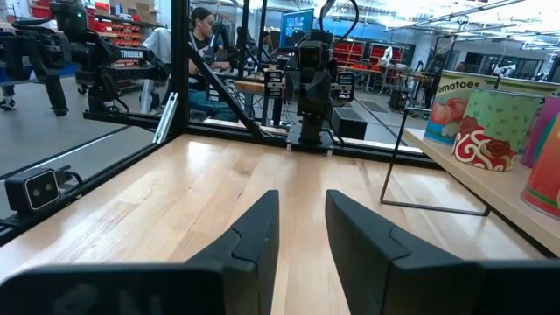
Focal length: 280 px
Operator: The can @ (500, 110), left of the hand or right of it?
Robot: right
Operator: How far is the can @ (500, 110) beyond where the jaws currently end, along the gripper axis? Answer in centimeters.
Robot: 19.9 centimeters
